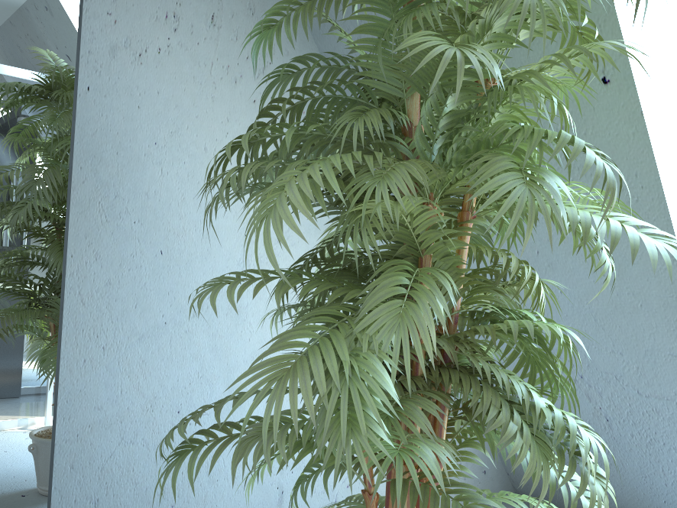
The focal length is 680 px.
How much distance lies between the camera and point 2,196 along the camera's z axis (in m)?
1.86

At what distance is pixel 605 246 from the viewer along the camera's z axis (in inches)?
47.6

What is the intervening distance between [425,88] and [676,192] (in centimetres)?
86

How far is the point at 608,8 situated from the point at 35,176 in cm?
159

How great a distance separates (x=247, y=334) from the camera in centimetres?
235

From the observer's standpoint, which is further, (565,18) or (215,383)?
(215,383)

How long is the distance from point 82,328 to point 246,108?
0.90m

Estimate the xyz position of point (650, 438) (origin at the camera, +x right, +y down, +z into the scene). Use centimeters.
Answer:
(115, 68, 247)

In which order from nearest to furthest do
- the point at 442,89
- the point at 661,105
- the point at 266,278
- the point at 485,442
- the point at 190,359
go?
the point at 266,278, the point at 442,89, the point at 661,105, the point at 190,359, the point at 485,442

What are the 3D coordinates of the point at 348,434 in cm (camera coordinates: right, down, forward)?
(1, 26, 97)

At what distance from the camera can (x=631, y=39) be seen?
68.9 inches

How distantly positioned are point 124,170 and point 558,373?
139 cm

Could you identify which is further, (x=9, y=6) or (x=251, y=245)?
(x=251, y=245)

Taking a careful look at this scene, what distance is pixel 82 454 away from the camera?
200 cm

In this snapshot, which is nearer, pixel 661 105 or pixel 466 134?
pixel 466 134

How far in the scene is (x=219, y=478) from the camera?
7.51 feet

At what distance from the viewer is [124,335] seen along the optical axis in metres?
2.07

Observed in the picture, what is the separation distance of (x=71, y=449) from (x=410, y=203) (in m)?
1.41

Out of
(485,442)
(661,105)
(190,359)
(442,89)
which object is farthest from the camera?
(485,442)

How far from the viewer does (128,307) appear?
2077 millimetres

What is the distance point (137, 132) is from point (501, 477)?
2.35m

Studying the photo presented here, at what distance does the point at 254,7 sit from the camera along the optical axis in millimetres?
2337

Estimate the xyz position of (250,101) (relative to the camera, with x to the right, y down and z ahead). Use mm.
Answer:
(-303, -524, 2335)
